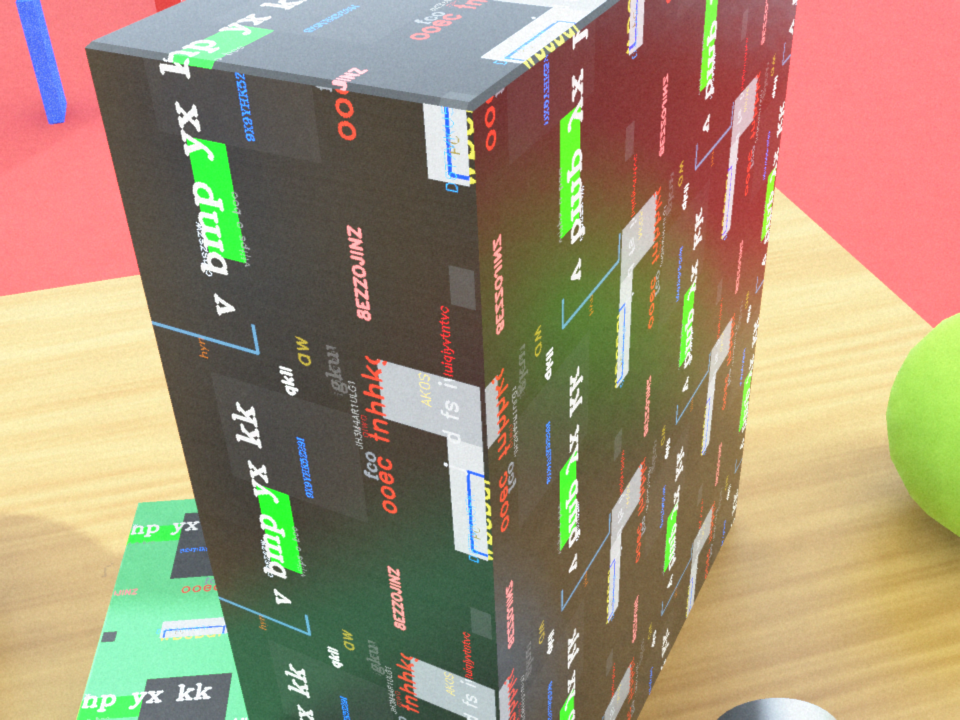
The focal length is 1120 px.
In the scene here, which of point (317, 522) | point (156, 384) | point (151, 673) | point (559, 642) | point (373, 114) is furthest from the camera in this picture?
point (156, 384)

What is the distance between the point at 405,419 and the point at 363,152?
0.140 ft

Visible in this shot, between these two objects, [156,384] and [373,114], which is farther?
[156,384]

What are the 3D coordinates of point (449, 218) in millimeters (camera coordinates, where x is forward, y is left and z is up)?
(144, 4, 18)

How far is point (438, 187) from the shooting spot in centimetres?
14.2

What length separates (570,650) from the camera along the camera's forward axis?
227mm

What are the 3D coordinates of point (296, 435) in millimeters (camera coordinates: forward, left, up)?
(182, 30, -12)

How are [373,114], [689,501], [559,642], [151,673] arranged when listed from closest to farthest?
[373,114] → [559,642] → [151,673] → [689,501]

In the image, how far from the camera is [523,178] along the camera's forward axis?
0.151 m

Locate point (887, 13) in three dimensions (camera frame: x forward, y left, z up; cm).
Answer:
(295.6, -107.9, 91.7)

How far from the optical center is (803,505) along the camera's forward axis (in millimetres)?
370

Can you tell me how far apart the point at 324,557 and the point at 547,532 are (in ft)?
0.130

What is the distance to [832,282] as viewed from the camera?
1.594 feet

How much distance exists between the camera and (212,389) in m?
0.186

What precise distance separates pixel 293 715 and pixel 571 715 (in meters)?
0.059

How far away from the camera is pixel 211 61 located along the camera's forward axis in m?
0.150

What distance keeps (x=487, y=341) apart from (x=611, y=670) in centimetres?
13.6

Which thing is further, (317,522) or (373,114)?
(317,522)

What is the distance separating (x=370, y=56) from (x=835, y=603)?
0.815 feet

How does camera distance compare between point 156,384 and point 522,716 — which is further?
point 156,384

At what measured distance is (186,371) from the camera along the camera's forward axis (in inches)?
7.37

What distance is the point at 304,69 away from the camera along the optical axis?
145 millimetres

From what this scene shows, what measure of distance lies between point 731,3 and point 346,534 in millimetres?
127
